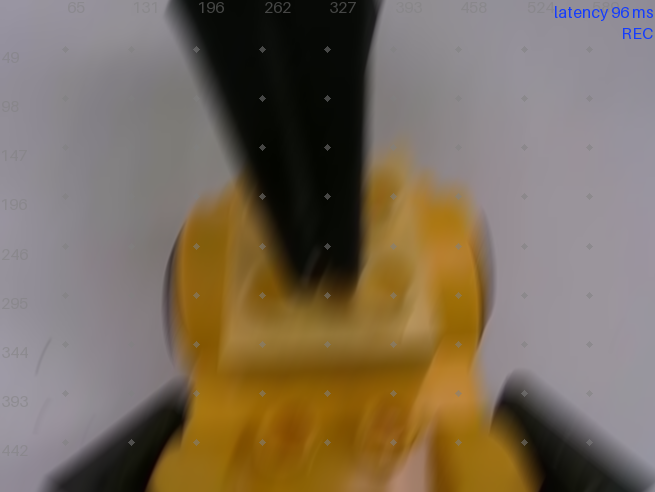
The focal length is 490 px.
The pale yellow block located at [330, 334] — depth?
7.3 cm
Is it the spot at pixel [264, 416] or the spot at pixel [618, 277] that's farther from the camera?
the spot at pixel [618, 277]
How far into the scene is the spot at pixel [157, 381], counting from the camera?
10.7 cm
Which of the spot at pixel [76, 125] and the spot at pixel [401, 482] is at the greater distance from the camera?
the spot at pixel [76, 125]
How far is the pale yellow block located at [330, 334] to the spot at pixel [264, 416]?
1.9 cm
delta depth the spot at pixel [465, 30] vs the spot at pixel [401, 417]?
9.2 cm
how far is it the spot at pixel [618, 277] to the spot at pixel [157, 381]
11.2 cm
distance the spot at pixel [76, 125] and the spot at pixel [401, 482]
13.7 cm
